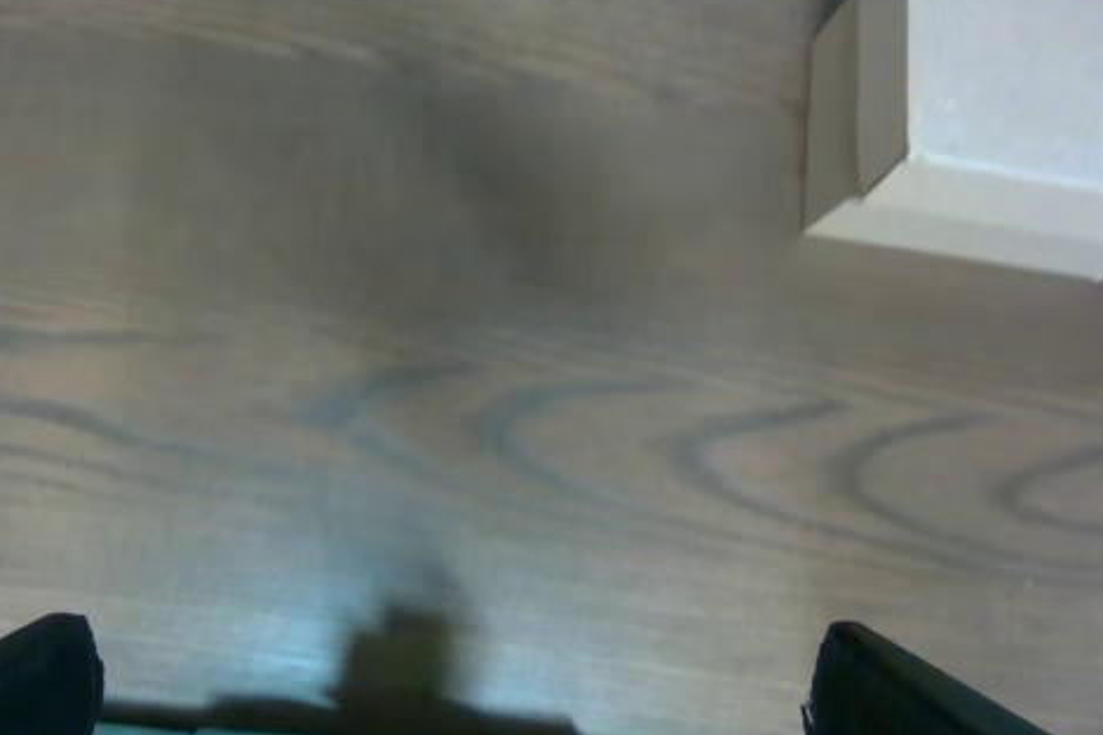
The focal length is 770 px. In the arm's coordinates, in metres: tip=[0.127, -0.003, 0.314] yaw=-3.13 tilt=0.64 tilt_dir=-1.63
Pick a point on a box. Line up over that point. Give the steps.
Box: pixel (1000, 109)
Spot straight below the gripper: (410, 563)
Offset right in the image: about 0.279 m
Offset up in the image: about 0.219 m
Image right, in the arm's axes = (cos(yaw), sin(yaw)) = (cos(-3.13), sin(-3.13)) = (-1.000, -0.012)
Image up, in the arm's axes = (-sin(yaw), cos(yaw)) = (0.012, -1.000)
Move = offset right * image right + offset up * image up = 0.279 * (-1.000, -0.012) + 0.219 * (0.012, -1.000) = (-0.276, -0.222) m
Target = tip + move = (0.127, -0.003) + (-0.276, -0.222) = (-0.149, -0.225) m
Distance to move = sqrt((-0.276)^2 + (-0.222)^2) = 0.354 m
Lined up already (within 0.02 m)? 0.354 >= 0.02, so no
